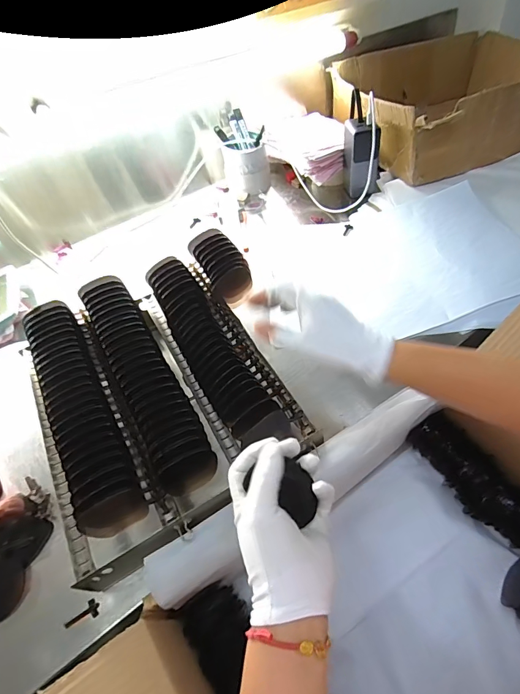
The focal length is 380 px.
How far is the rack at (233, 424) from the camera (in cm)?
43.7
